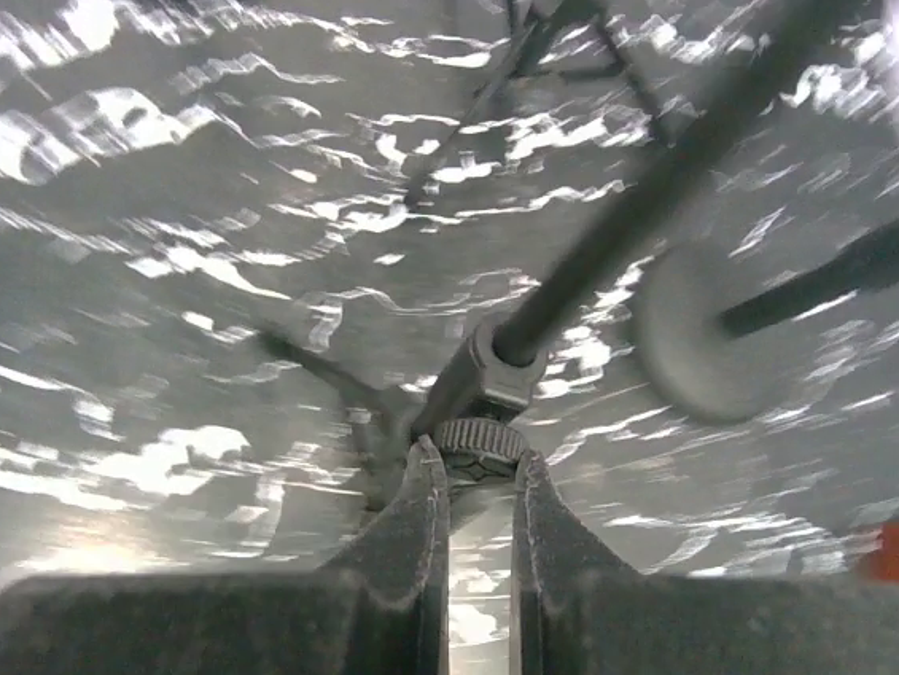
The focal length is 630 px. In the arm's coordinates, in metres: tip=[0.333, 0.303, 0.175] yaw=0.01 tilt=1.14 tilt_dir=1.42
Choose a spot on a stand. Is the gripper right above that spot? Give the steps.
Stand: pixel (532, 48)
Where the gripper would land: (376, 502)
Gap right in the image ≈ 0.065 m
Gap up in the image ≈ 0.242 m
Image right, in the arm's axes = (cos(yaw), sin(yaw)) = (cos(0.01), sin(0.01)) = (1.000, 0.010)
Image up, in the arm's axes = (-sin(yaw), cos(yaw)) = (-0.010, 1.000)
Move = gap right × image right + gap up × image up = 0.065 × (1.000, 0.010) + 0.242 × (-0.010, 1.000) = (0.063, 0.243) m
Goal = tip + move = (0.333, 0.303) + (0.063, 0.243) = (0.396, 0.546) m
Distance to move = √(0.063² + 0.243²) = 0.251 m
Lined up (within 0.02 m)? 0.251 ≥ 0.02, so no
